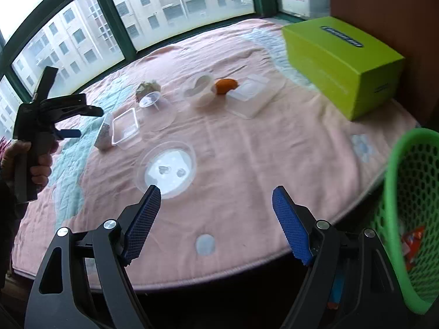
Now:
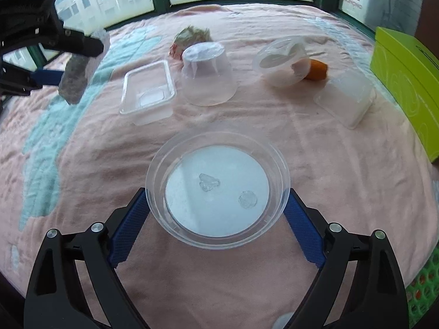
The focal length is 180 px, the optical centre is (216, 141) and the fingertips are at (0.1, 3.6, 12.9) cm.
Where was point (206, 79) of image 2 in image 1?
[156, 115]
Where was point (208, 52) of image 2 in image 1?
[151, 100]
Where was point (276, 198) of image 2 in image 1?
[191, 169]
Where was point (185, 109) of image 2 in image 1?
[148, 135]
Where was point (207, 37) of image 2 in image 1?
[155, 86]
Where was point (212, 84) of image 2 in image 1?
[161, 116]
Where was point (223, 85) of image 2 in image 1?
[168, 115]
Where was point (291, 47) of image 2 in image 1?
[196, 81]
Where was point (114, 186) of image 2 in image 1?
[115, 183]
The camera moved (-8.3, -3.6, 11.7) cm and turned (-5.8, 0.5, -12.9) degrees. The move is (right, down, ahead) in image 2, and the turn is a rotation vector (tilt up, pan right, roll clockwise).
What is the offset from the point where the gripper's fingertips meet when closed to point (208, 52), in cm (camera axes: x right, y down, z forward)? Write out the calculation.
In image 1: (151, 100)
Lens distortion: too large to triangulate
Depth ≈ 16.1 cm
Right of the camera ≈ -0.8 cm
Down from the camera ≈ -8.7 cm
From the fingertips = (right, down, depth) - fingertips = (-0.8, -8.7, 16.1) - (0.1, 3.6, 12.9) = (-0.9, -12.3, 3.2) cm
If I closed now, would that point be between the fingertips? no
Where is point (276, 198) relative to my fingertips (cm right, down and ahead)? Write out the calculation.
In image 1: (191, 169)
Lens distortion: small
Without the rotation = (191, 169) rotated by (5.8, -0.5, 12.9) degrees = (186, 144)
Disparity in x = 186 - 276 = -90 px
Pixels from centre = 186 - 216 = -30 px
Depth = (focal length * move right - pixels from centre * move ahead) / disparity = (180 * (-8.3) - (-30) * 11.7) / (-90) = (-1494 - (-351)) / (-90) = -1143 / (-90) = 12.7 cm
Right of the camera ≈ 4.6 cm
Down from the camera ≈ 4.4 cm
From the fingertips = (right, down, depth) - fingertips = (4.6, 4.4, 12.7) - (0.1, 3.6, 12.9) = (4.5, 0.8, -0.2) cm
If I closed now, would that point be between the fingertips? maybe
